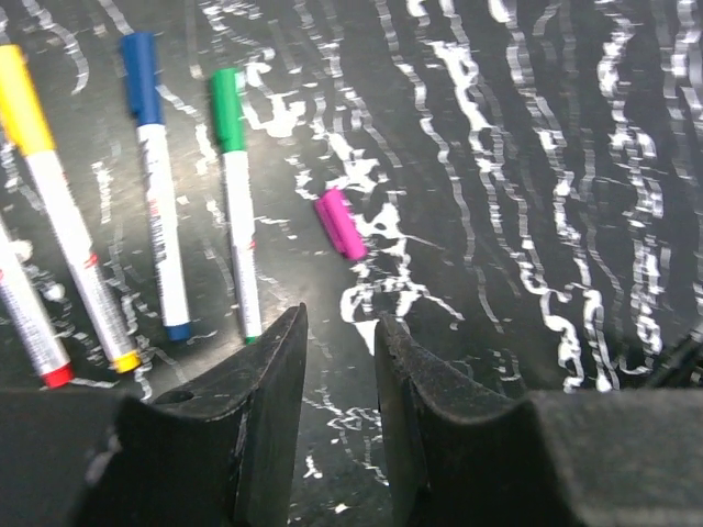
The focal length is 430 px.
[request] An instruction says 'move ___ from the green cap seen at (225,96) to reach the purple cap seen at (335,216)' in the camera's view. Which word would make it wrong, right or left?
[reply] left
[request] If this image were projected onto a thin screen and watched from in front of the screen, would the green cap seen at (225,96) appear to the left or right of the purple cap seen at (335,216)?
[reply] left
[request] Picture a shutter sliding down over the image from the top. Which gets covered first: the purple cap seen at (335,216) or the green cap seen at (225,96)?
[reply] the green cap
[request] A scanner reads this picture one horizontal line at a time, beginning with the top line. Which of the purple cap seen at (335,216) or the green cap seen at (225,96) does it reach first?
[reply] the green cap
